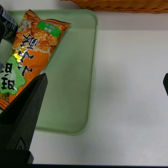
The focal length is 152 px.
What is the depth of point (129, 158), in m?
0.272
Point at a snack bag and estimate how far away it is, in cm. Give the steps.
Location: (27, 58)
Edge pixels: (12, 53), (43, 71)
Apparent size = sqrt((43 - 12)^2 + (71 - 53)^2) = 36 px
True size ≈ 6.6 cm
Distance = focal length * true size / apparent size = 152 * 6.6 / 36 = 27.9 cm
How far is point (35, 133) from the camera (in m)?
0.307
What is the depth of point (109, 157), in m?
0.277
